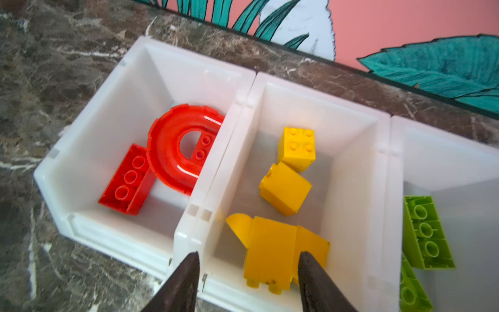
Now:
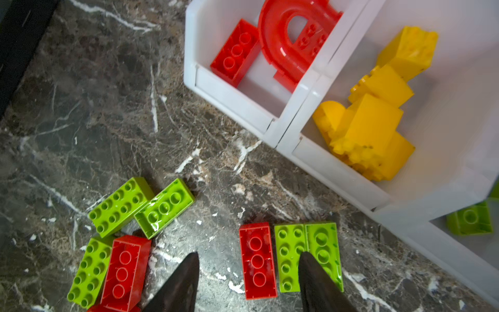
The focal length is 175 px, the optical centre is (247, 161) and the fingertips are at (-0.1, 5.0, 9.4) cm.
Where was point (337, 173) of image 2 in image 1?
[261, 304]
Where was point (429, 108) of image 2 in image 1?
[333, 188]
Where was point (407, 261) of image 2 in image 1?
out of view
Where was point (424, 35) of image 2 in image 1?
[302, 133]
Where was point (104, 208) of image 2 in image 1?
out of view
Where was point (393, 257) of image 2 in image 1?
out of view
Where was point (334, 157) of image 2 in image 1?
[250, 288]
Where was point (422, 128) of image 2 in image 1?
[331, 214]
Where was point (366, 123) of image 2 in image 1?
[264, 251]
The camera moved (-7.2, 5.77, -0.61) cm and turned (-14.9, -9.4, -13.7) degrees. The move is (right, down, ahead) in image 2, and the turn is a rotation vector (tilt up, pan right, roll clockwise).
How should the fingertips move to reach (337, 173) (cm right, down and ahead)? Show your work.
In image 1: (261, 304)
Lens distortion: small
Without the rotation = (261, 304) rotated by (14.9, 9.4, 13.7) degrees = (261, 244)
Disparity in x = 261 - 337 = -76 px
Pixels from centre = 261 - 247 = 14 px
Depth = (focal length * move right - pixels from centre * move ahead) / disparity = (175 * (-7.2) - 14 * (-0.61)) / (-76) = (-1260 - (-8.54)) / (-76) = -1251.46 / (-76) = 16.5 cm
Right of the camera = (x - centre x) * depth / focal length = (337 - 247) * 16.5 / 175 = 8.5 cm
Down from the camera = (y - centre y) * depth / focal length = (173 - 161) * 16.5 / 175 = 1.1 cm
From the fingertips = (right, down, depth) - fingertips = (8.5, 1.1, 16.5) - (-0.1, 5.0, 9.4) = (8.6, -3.9, 7.1) cm
Is that point where the fingertips would close? no
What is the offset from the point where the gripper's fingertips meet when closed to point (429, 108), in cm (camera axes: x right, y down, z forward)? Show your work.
In image 1: (333, 188)
Lens distortion: small
Without the rotation = (333, 188) rotated by (14.9, 9.4, 13.7) degrees = (365, 168)
Disparity in x = 365 - 429 = -64 px
Pixels from centre = 365 - 247 = 118 px
Depth = (focal length * move right - pixels from centre * move ahead) / disparity = (175 * (-7.2) - 118 * (-0.61)) / (-64) = (-1260 - (-71.98)) / (-64) = -1188.02 / (-64) = 18.6 cm
Right of the camera: about 19.4 cm
Down from the camera: about -5.3 cm
From the fingertips = (right, down, depth) - fingertips = (19.4, -5.3, 18.6) - (-0.1, 5.0, 9.4) = (19.5, -10.3, 9.2) cm
Is that point where the fingertips would close? no
